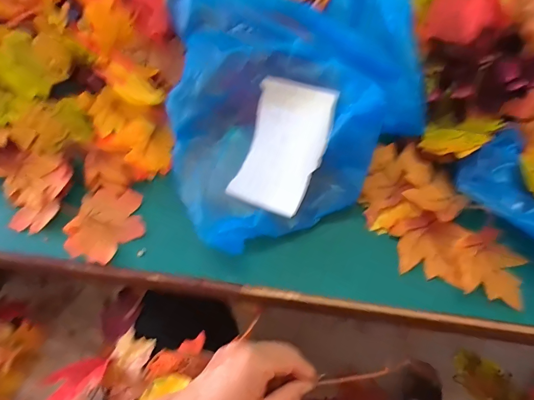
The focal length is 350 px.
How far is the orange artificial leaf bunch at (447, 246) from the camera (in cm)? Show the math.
Edge pixels: (373, 154), (521, 310)
Real span ≈ 23.0 cm
Span in the image = √((521 − 373)² + (310 − 154)²) = 215 px
Depth = focal length × real span ÷ span in the image = 350 × 23.0 ÷ 215 = 37.4 cm
